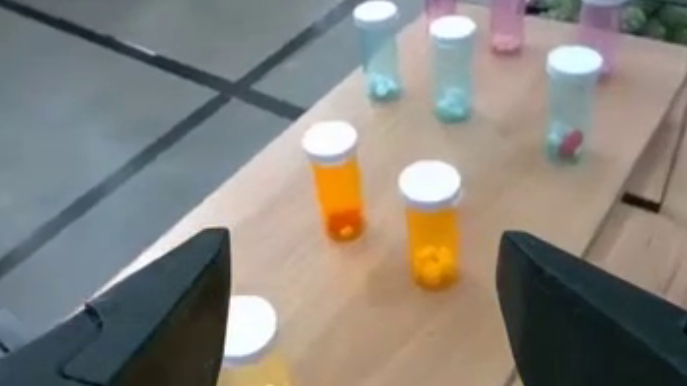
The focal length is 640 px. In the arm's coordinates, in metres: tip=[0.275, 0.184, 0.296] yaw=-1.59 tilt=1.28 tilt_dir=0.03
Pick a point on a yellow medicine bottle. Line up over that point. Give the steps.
Yellow medicine bottle: at (430, 184)
Where the gripper would land: below the image
Gap right in the image ≈ 0.020 m
Gap up in the image ≈ 0.132 m
Image right, in the arm's axes = (cos(yaw), sin(yaw)) = (cos(-1.59), sin(-1.59)) = (-0.019, -1.000)
Image up, in the arm's axes = (-sin(yaw), cos(yaw)) = (1.000, -0.019)
Move = gap right × image right + gap up × image up = 0.020 × (-0.019, -1.000) + 0.132 × (1.000, -0.019) = (0.132, -0.023) m
Goal = tip + move = (0.275, 0.184) + (0.132, -0.023) = (0.407, 0.161) m
Length of the move = √(0.132² + (-0.023)²) = 0.134 m
Lined up to begin with (within 0.02 m)? 0.134 ≥ 0.02, so no
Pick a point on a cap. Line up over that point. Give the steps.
Cap: at (329, 138)
Where the gripper would land: below the image
Gap right in the image ≈ -0.021 m
Gap up in the image ≈ 0.171 m
Image right, in the arm's axes = (cos(yaw), sin(yaw)) = (cos(-1.59), sin(-1.59)) = (-0.019, -1.000)
Image up, in the arm's axes = (-sin(yaw), cos(yaw)) = (1.000, -0.019)
Move = gap right × image right + gap up × image up = -0.021 × (-0.019, -1.000) + 0.171 × (1.000, -0.019) = (0.171, 0.018) m
Goal = tip + move = (0.275, 0.184) + (0.171, 0.018) = (0.446, 0.202) m
Length of the move = √(0.171² + 0.018²) = 0.172 m
Lined up to begin with (within 0.02 m)? 0.172 ≥ 0.02, so no
